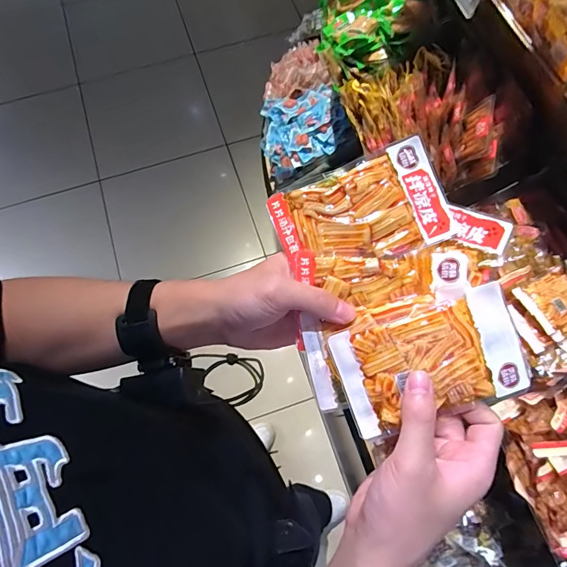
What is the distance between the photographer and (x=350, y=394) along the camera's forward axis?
0.922 ft

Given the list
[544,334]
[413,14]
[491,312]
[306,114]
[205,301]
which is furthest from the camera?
[306,114]

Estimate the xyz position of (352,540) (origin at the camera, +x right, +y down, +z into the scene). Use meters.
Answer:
(0.046, 0.173, 0.264)

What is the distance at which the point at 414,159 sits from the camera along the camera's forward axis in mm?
294

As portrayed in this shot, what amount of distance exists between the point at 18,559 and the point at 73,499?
43 mm

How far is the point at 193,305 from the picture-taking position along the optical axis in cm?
30.6

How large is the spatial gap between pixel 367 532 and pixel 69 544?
173 mm

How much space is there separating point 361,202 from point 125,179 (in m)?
1.73

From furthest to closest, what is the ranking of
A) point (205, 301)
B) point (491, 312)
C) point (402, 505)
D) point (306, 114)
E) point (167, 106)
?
point (167, 106) → point (306, 114) → point (205, 301) → point (491, 312) → point (402, 505)

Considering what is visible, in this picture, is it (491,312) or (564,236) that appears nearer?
(491,312)

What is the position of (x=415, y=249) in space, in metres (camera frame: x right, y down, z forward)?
(0.098, -0.025, 0.291)

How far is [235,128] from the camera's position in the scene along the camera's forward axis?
90.80 inches

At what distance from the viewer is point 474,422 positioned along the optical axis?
0.917 feet

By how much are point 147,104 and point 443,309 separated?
2190 mm

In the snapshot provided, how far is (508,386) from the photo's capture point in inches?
10.68

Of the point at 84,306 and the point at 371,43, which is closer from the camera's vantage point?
the point at 84,306

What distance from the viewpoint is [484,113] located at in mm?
588

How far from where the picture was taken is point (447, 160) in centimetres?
66.0

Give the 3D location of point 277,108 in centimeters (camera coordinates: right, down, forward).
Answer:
(-1.6, -47.0, 105.3)

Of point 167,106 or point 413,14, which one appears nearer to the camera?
point 413,14

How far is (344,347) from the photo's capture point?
27.8cm

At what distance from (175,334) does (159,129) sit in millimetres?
2118

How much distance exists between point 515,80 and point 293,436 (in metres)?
1.22
